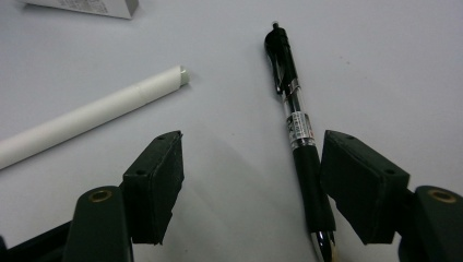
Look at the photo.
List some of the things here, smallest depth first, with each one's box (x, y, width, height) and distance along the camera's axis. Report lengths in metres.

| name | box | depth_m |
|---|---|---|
| black pen | [264, 22, 73, 240] | 0.101 |
| white stylus pen | [0, 66, 189, 103] | 0.115 |

